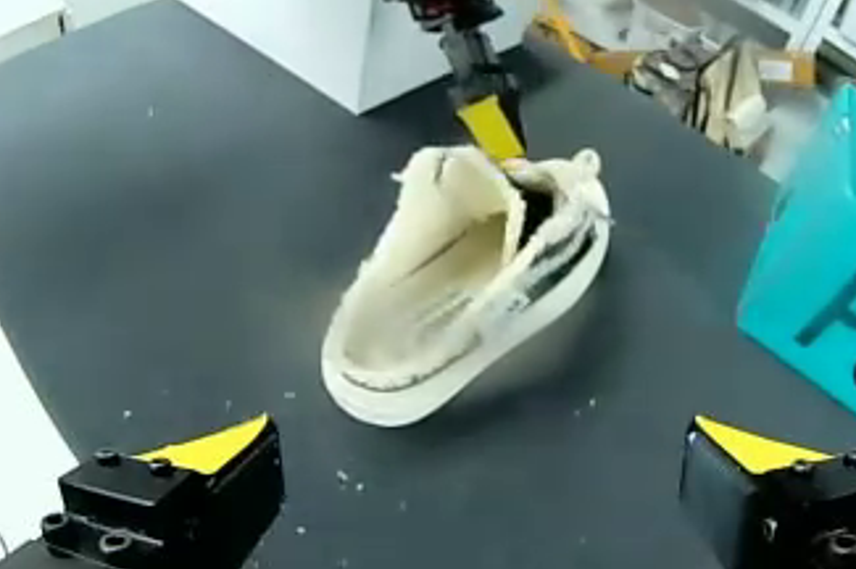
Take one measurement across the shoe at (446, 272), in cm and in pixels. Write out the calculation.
Physical size ≈ 11.5 cm
Edges: (377, 241), (555, 322)
Apparent size = sqrt((555 - 377)^2 + (322 - 241)^2) = 196 px
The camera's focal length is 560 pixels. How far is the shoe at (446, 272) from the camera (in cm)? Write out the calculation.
Depth = focal length * physical size / apparent size = 560 * 11.5 / 196 = 32.9 cm
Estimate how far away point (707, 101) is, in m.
1.687
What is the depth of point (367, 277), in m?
0.313
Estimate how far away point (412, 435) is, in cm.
30.6
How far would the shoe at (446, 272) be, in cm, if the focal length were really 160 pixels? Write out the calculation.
Depth = focal length * physical size / apparent size = 160 * 11.5 / 196 = 9.4 cm
